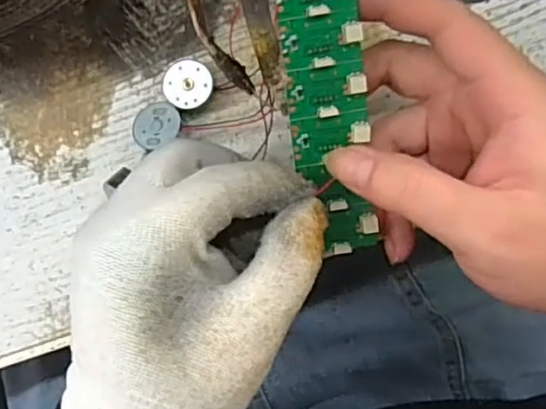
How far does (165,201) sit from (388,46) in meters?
0.113

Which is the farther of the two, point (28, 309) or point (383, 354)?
point (383, 354)

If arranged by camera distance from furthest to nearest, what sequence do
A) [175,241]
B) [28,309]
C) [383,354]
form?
[383,354], [28,309], [175,241]

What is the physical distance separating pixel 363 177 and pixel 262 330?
0.066 meters

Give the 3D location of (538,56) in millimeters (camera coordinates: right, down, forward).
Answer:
(119, -69, 291)

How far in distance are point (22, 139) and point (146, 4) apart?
92 millimetres

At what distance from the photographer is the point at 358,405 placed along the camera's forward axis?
415 millimetres

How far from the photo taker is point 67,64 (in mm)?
279

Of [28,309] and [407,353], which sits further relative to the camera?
[407,353]

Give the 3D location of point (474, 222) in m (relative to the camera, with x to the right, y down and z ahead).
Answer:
(0.065, 0.005, 0.214)

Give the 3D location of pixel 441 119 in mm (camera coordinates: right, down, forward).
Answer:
(66, -35, 253)

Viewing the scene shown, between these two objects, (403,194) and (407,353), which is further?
(407,353)

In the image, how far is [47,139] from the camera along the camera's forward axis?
0.281 m

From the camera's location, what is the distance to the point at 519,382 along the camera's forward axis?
0.412 metres

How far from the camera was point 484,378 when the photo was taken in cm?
40.5

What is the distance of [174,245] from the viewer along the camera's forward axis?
203 millimetres

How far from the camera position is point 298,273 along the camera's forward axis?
0.216 metres

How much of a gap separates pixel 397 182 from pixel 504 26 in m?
0.121

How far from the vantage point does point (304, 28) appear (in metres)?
0.227

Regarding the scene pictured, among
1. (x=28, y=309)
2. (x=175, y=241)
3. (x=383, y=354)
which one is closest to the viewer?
(x=175, y=241)

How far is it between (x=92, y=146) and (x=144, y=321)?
0.119 m

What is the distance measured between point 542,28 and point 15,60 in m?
0.251

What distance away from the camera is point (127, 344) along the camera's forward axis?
199 millimetres
